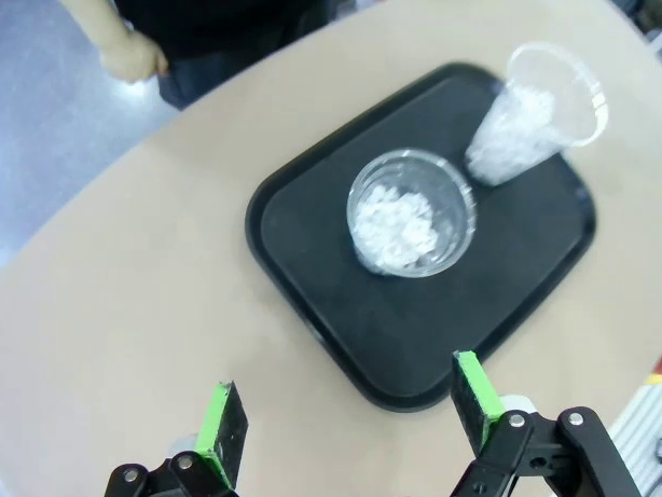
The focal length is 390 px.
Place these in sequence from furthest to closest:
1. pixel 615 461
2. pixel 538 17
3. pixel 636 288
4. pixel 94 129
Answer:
pixel 94 129 → pixel 538 17 → pixel 636 288 → pixel 615 461

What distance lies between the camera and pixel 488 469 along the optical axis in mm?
73

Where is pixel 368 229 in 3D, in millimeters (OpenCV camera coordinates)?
(29, -15, 304)

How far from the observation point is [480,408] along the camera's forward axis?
9.9cm

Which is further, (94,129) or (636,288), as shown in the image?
(94,129)

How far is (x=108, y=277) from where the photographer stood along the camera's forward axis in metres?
0.361

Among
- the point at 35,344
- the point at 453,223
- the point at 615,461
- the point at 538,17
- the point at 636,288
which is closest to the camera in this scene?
the point at 615,461

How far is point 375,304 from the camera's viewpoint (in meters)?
0.364

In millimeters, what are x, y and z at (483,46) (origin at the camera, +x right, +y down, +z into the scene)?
(198, -269, 440)

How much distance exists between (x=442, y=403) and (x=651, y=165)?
46.2 cm

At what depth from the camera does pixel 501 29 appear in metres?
0.451

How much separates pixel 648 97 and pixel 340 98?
522mm

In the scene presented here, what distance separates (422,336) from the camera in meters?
0.360

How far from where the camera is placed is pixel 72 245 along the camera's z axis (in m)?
0.364

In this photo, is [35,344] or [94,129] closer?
[35,344]

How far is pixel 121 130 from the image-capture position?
4.454ft

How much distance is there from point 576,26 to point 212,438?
2.328ft

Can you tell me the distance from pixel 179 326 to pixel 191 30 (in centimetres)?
36.8

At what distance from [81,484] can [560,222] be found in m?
0.620

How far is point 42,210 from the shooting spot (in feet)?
4.205

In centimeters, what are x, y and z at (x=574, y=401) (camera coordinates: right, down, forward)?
(27.4, 16.9, 35.4)

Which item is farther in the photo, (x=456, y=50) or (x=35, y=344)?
(x=456, y=50)

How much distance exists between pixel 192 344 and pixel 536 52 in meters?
0.403
